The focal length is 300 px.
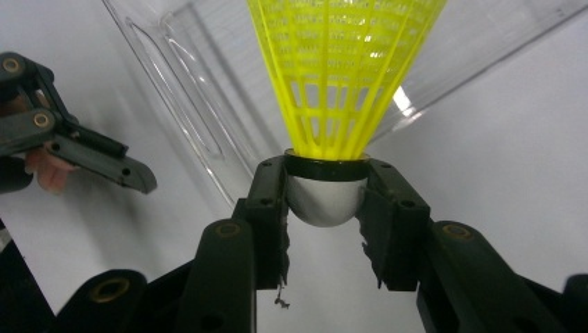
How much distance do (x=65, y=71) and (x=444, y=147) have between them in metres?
0.28

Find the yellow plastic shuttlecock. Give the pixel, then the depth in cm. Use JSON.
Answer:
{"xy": [340, 77], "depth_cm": 7.3}

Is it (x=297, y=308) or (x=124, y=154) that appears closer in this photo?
(x=124, y=154)

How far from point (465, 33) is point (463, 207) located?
0.12m

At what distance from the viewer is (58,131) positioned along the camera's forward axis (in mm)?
122

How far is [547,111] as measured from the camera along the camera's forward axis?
0.20 meters

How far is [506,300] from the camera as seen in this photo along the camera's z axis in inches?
2.00

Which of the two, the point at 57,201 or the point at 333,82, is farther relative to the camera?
the point at 57,201

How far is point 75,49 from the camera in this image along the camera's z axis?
223 mm

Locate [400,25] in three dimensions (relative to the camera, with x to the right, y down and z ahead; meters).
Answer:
(0.025, -0.032, 0.069)

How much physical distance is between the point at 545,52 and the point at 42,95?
29.3cm

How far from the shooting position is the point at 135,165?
0.13 metres

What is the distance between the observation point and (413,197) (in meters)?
0.08

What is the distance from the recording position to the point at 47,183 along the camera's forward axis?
0.16 metres

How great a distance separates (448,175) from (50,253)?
0.30 meters

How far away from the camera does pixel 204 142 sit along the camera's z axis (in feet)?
0.72

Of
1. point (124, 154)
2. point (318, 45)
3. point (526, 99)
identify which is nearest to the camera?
point (318, 45)

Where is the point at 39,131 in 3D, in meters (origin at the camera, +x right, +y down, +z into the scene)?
(-0.100, -0.014, 0.117)
